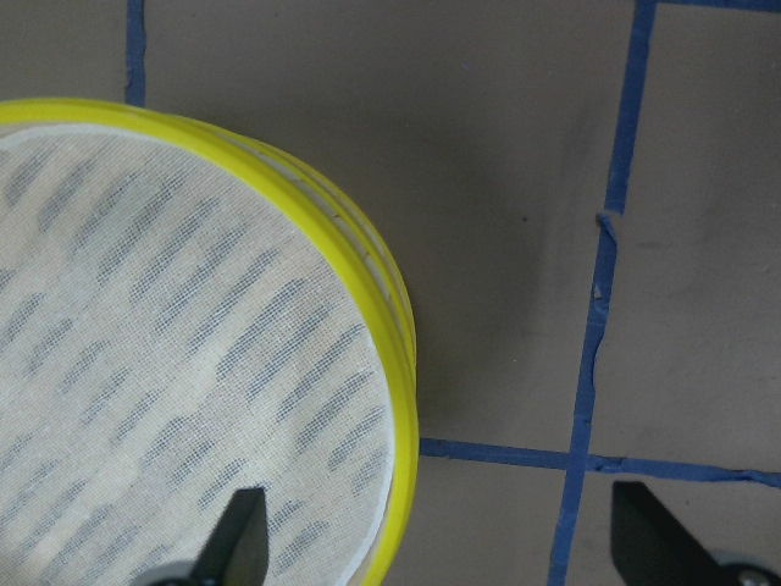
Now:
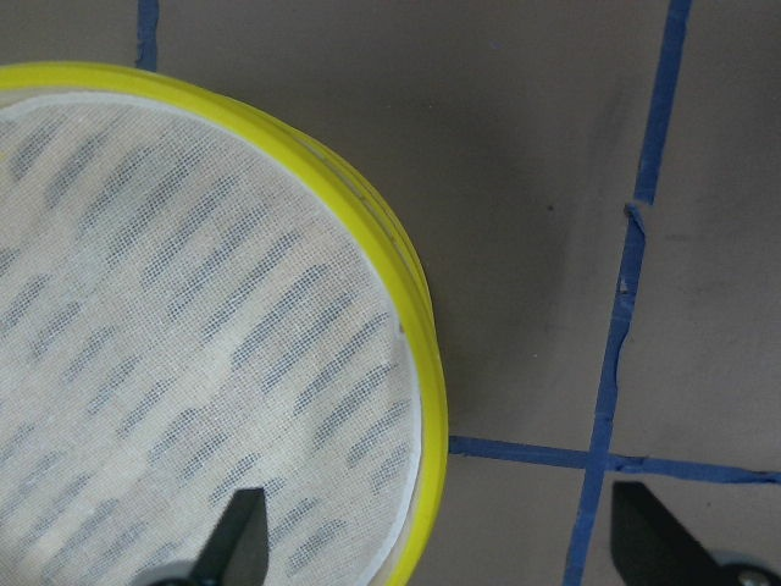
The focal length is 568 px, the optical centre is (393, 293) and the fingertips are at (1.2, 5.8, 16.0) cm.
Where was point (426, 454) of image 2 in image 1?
[398, 457]
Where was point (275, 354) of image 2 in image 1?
[257, 364]
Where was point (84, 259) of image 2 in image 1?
[76, 278]
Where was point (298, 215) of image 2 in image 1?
[275, 233]
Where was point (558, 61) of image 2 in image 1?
[528, 80]
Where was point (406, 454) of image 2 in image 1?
[383, 457]
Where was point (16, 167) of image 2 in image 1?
[10, 193]
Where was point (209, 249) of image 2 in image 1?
[193, 267]
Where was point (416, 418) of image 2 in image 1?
[390, 422]
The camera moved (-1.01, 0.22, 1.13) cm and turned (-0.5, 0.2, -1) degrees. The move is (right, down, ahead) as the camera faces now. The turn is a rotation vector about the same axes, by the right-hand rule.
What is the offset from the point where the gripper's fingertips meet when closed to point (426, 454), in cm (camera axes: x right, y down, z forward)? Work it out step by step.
In image 1: (398, 457)
Lens distortion: small
Corrected for the turn = (398, 457) rotated by (0.5, -0.2, 1) degrees = (393, 452)
Shift in x = 393 - 426 = -33 px
Pixels from centre = 393 - 393 = 0 px
Depth = (focal length · move right - pixels from centre · move ahead) / shift = (568 · (-1.01) - 0 · 1.13) / (-33) = (-573.68 - 0) / (-33) = -573.68 / (-33) = 17.4 cm
Right of the camera = (x - centre x) · depth / focal length = (426 - 393) · 17.4 / 568 = 1.0 cm
Down from the camera = (y - centre y) · depth / focal length = (454 - 293) · 17.4 / 568 = 4.9 cm
Offset = (right, down, depth) - fingertips = (1.0, 4.9, 17.4) - (1.2, 5.8, 16.0) = (-0.2, -0.9, 1.4) cm
Would closing now pinch that exact spot? maybe
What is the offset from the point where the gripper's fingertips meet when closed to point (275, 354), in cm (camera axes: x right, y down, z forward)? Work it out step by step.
In image 1: (257, 364)
Lens distortion: small
Corrected for the turn = (257, 364) rotated by (0.5, -0.2, 1) degrees = (254, 357)
Shift in x = 254 - 275 = -21 px
Pixels from centre = 254 - 393 = -139 px
Depth = (focal length · move right - pixels from centre · move ahead) / shift = (568 · (-1.01) - (-139) · 1.13) / (-21) = (-573.68 - (-157.07)) / (-21) = -416.61 / (-21) = 19.8 cm
Right of the camera = (x - centre x) · depth / focal length = (275 - 393) · 19.8 / 568 = -4.1 cm
Down from the camera = (y - centre y) · depth / focal length = (354 - 293) · 19.8 / 568 = 2.1 cm
Offset = (right, down, depth) - fingertips = (-4.1, 2.1, 19.8) - (1.2, 5.8, 16.0) = (-5.3, -3.7, 3.8) cm
Would closing now pinch that exact spot? no
